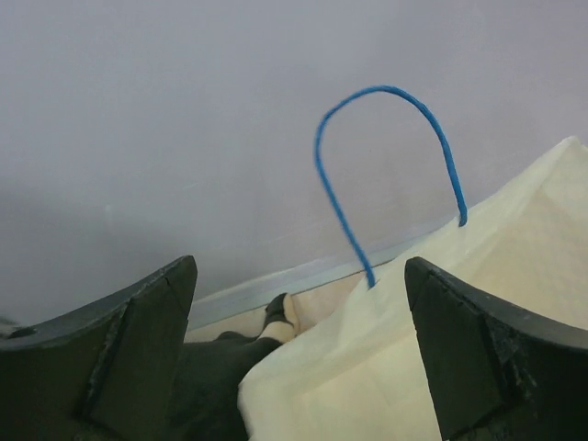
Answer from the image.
Operator: the depth at the spot at pixel (x=77, y=386)? A rough figure will do. Spell it out.
Robot: Three inches.
Operator: Work out how far the spot at pixel (x=93, y=381) is from the camera's viewpoint. A rough figure will do. Spell it out.
Robot: Three inches.
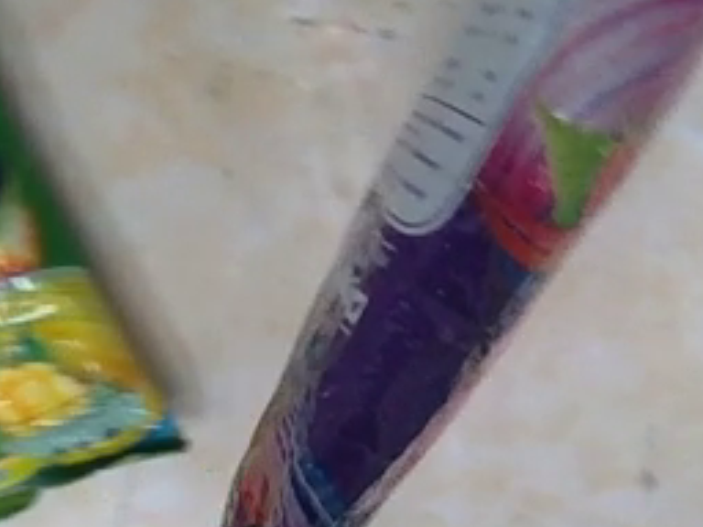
Operator: the depth at the spot at pixel (x=251, y=333)? A rough figure will do. Spell it out.
Robot: Twelve inches.
Operator: Work out how far the spot at pixel (x=281, y=347) is from the camera's viewpoint. A rough figure will do. Spell it out.
Robot: Twelve inches.
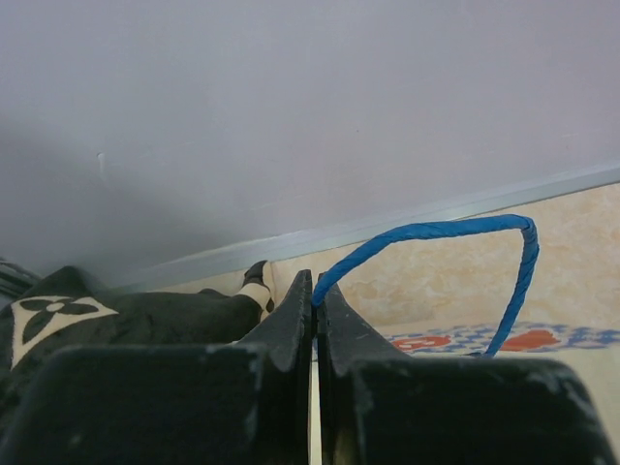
Operator: the depth at the spot at pixel (x=394, y=60)? A rough figure will do. Spell it out.
Robot: Fifteen inches.
Operator: Work out how far the spot at pixel (x=446, y=169) is from the camera's viewpoint. A rough figure will do. Spell it out.
Robot: Twenty-one inches.
